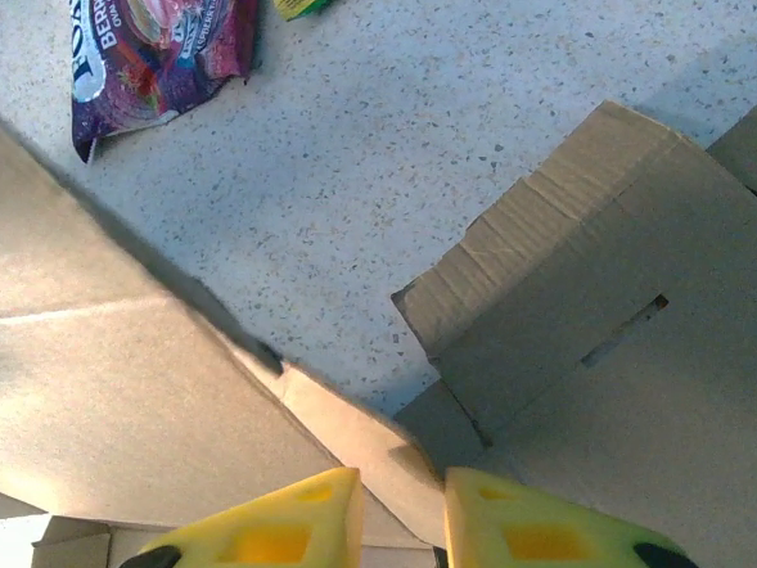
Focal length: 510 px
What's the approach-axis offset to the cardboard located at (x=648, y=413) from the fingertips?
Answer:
3.4 in.
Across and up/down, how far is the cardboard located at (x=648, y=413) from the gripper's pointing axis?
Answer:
Shift 3.7 in to the right and 1.9 in down.
